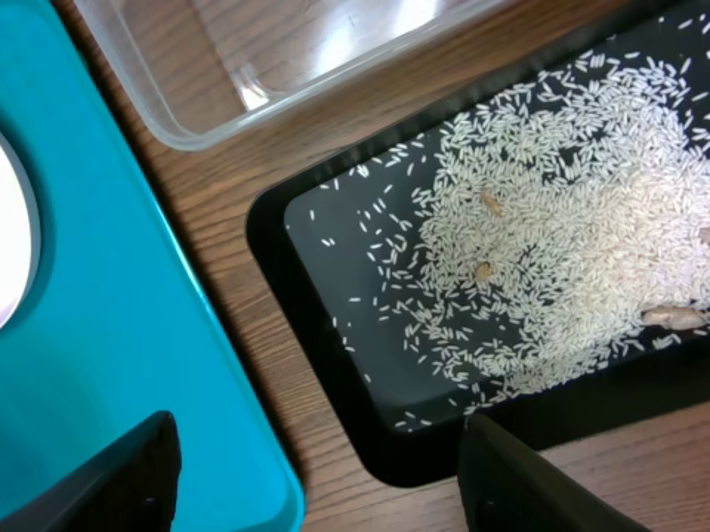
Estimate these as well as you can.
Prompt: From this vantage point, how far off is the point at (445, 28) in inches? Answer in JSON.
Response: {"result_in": 10.0}

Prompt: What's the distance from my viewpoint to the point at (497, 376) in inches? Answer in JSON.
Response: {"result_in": 11.6}

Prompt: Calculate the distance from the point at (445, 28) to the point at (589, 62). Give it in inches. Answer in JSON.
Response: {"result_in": 2.9}

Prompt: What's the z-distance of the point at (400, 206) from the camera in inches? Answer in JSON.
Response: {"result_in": 10.9}

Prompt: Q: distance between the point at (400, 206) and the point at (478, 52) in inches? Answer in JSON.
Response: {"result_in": 3.5}

